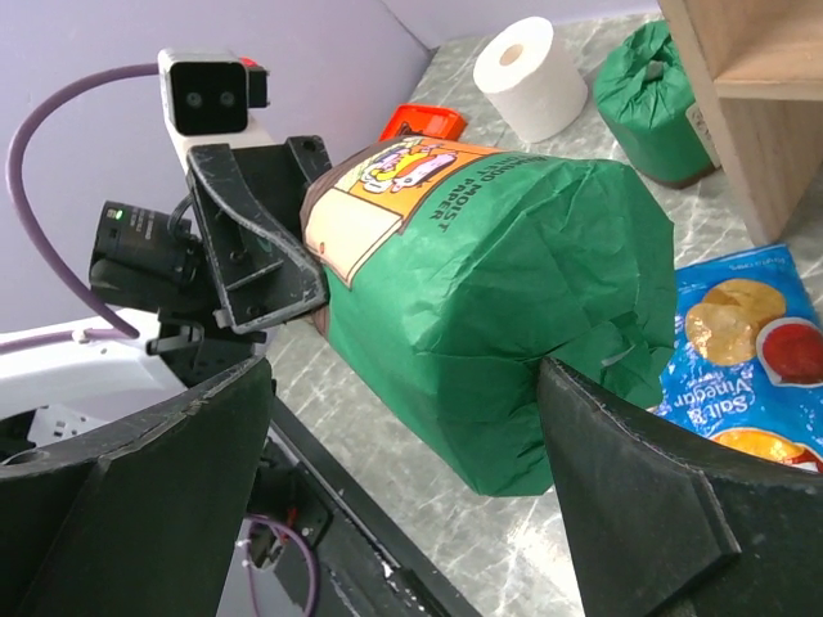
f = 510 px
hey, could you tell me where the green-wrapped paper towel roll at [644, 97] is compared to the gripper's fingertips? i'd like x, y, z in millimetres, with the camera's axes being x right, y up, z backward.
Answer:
(202, 202, -291)
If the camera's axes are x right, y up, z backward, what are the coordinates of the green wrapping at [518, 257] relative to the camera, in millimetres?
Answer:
(25, 13, -132)
